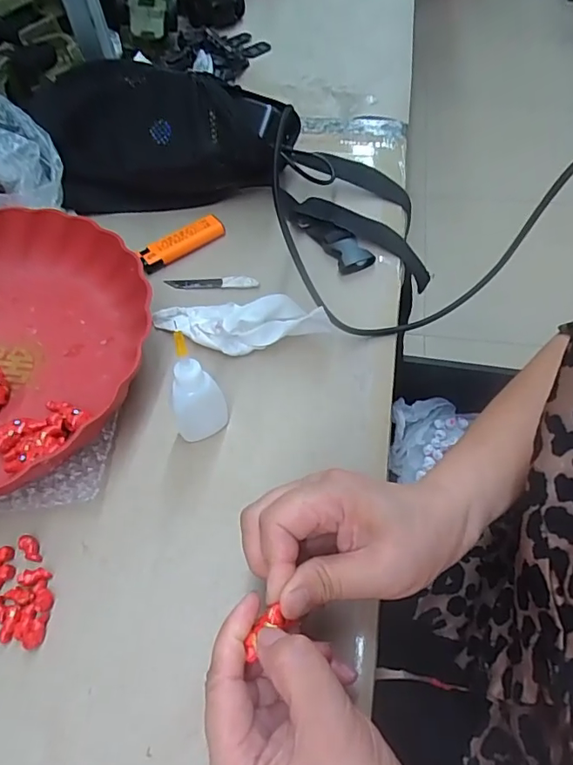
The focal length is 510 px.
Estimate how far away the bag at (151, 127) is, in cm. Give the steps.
Edges: (32, 119), (282, 105)
Actual size: about 22.8 cm
Apparent size = sqrt((282 - 32)^2 + (119 - 105)^2) = 250 px
Depth = focal length * actual size / apparent size = 510 * 22.8 / 250 = 46.5 cm
